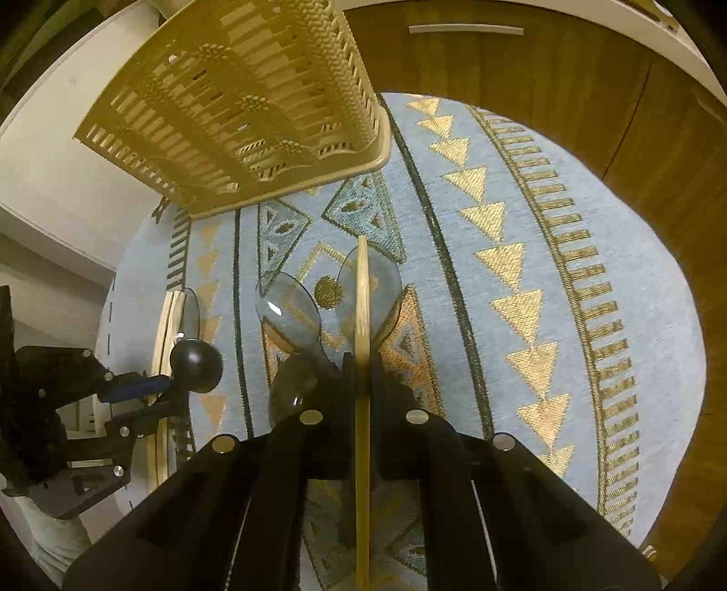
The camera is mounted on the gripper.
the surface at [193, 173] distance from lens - 0.156 m.
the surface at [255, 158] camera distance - 0.151 m.
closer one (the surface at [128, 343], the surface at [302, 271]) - The surface at [302, 271].
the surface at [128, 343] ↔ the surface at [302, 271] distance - 0.222 m.
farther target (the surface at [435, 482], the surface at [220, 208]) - The surface at [220, 208].
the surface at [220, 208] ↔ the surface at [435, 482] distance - 0.230 m.
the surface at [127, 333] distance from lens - 0.216 m.
